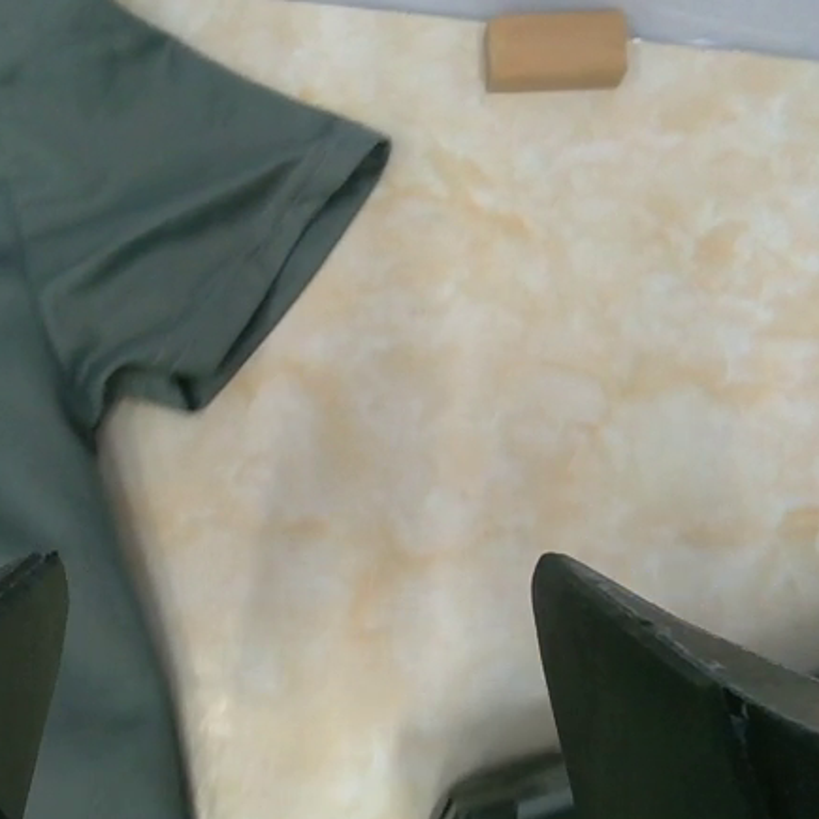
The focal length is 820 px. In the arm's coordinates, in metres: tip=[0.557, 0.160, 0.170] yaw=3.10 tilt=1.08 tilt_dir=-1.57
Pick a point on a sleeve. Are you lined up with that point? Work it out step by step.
Sleeve: pixel (176, 245)
Going straight down, the gripper lands at: (328, 599)
Gap right in the picture ≈ -0.056 m
Gap up in the picture ≈ 0.129 m
Picture right, in the arm's axes = (cos(yaw), sin(yaw)) = (cos(3.10), sin(3.10)) = (-0.999, 0.042)
Picture up, in the arm's axes = (-sin(yaw), cos(yaw)) = (-0.042, -0.999)
Move = gap right × picture right + gap up × picture up = -0.056 × (-0.999, 0.042) + 0.129 × (-0.042, -0.999) = (0.051, -0.131) m
New position = tip + move = (0.557, 0.160) + (0.051, -0.131) = (0.608, 0.029) m
Length of the move = √(0.051² + (-0.131)²) = 0.141 m
Lined up (within 0.02 m)? 0.141 ≥ 0.02, so no
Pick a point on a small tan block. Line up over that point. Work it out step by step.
Small tan block: pixel (556, 49)
Going straight down, the gripper lands at: (328, 599)
Gap right in the picture ≈ 0.086 m
Gap up in the picture ≈ 0.200 m
Picture right, in the arm's axes = (cos(yaw), sin(yaw)) = (cos(3.10), sin(3.10)) = (-0.999, 0.042)
Picture up, in the arm's axes = (-sin(yaw), cos(yaw)) = (-0.042, -0.999)
Move = gap right × picture right + gap up × picture up = 0.086 × (-0.999, 0.042) + 0.200 × (-0.042, -0.999) = (-0.094, -0.196) m
New position = tip + move = (0.557, 0.160) + (-0.094, -0.196) = (0.463, -0.036) m
Length of the move = √((-0.094)² + (-0.196)²) = 0.217 m
Lined up to begin with (within 0.02 m)? 0.217 ≥ 0.02, so no
